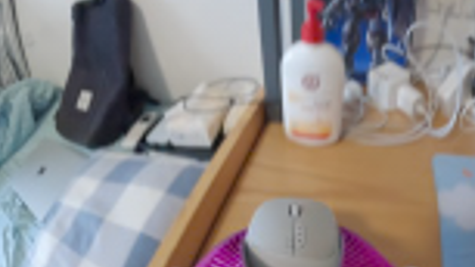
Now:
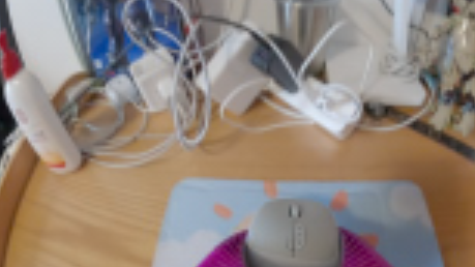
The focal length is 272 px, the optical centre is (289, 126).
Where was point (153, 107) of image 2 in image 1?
[388, 106]
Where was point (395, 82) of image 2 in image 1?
out of view
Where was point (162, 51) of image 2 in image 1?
[395, 65]
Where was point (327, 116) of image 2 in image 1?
out of view
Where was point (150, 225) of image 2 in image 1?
[425, 181]
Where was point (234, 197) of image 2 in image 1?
[470, 166]
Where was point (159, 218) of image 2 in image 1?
[431, 177]
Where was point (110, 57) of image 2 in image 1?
hidden
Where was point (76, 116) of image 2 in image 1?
hidden
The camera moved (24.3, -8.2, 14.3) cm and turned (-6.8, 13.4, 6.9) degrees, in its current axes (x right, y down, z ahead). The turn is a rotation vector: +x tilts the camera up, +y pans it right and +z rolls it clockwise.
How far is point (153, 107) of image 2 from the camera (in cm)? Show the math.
Match in image 1: (388, 106)
Lens distortion: too large to triangulate
Depth by eye ≈ 33.8 cm
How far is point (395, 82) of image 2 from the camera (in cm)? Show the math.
Match in image 1: out of view, so can't triangulate
Depth by eye ≈ 36.7 cm
